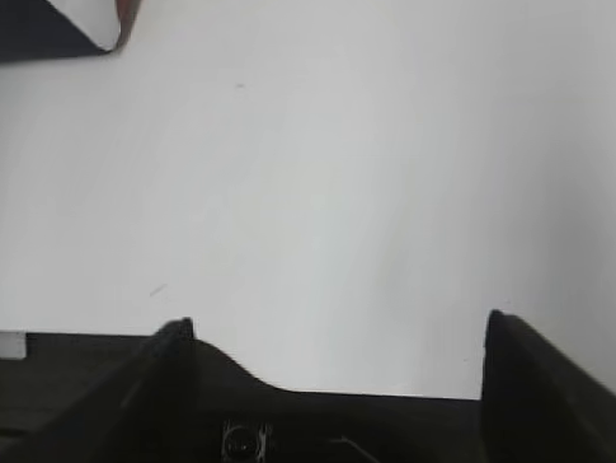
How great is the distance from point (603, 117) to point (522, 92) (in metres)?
0.04

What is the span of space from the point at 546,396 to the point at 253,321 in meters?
0.26

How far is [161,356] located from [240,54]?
297mm

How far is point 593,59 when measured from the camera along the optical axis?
0.32 metres

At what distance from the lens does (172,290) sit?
1.156 feet

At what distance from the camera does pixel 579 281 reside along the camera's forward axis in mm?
302

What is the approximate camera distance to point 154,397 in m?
0.10

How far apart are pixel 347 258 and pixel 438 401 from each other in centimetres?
8.7

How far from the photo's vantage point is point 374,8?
1.170ft

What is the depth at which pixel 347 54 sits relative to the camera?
0.35 meters

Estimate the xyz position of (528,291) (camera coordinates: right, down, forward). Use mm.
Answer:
(111, 30, 307)

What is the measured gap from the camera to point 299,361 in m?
0.33

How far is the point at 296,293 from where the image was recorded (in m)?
0.34

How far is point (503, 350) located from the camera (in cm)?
10.5

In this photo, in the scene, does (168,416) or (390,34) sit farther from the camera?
(390,34)

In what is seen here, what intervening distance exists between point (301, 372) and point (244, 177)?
0.370 feet

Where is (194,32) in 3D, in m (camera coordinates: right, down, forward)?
(-0.068, -0.120, 0.382)

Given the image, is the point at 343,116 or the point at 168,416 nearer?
the point at 168,416

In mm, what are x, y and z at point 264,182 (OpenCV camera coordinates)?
(-24, -28, 352)

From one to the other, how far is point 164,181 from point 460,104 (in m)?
0.17

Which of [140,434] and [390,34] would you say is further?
[390,34]
